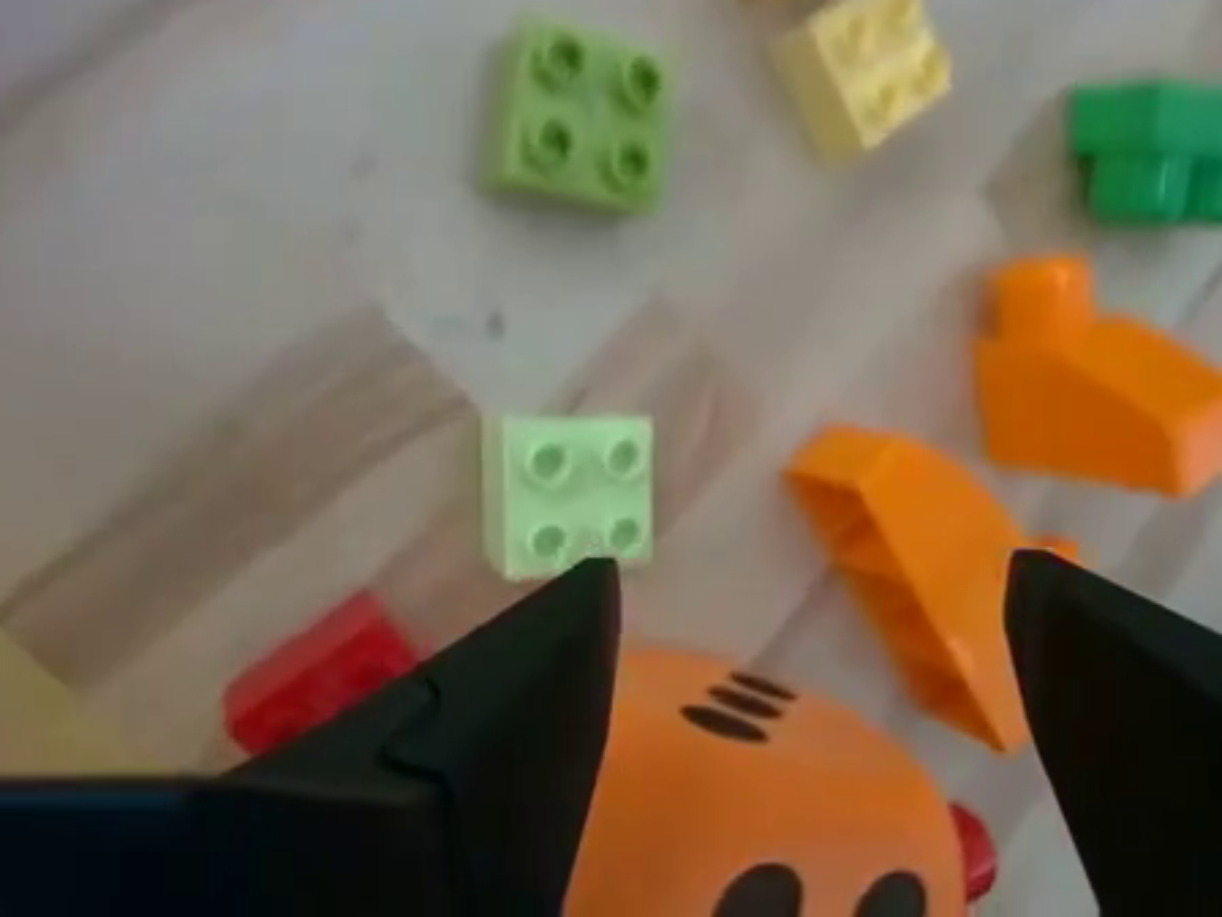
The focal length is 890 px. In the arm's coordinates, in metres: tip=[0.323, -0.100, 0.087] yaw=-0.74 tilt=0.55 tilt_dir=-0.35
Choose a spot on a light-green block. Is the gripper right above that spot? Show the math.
Light-green block: at (570, 493)
Where the gripper would land: (588, 480)
Offset right in the image ≈ -0.004 m
Offset up in the image ≈ -0.003 m
Image right, in the arm's axes = (cos(yaw), sin(yaw)) = (cos(-0.74), sin(-0.74)) = (0.738, -0.674)
Image up, in the arm's axes = (-sin(yaw), cos(yaw)) = (0.674, 0.738)
Move = offset right × image right + offset up × image up = -0.004 × (0.738, -0.674) + (-0.003) × (0.674, 0.738) = (-0.005, 0.000) m
Target = tip + move = (0.323, -0.100) + (-0.005, 0.000) = (0.318, -0.100) m
Distance to move = √((-0.005)² + 0.000²) = 0.005 m
Lined up (within 0.02 m)? 0.005 < 0.02, so yes
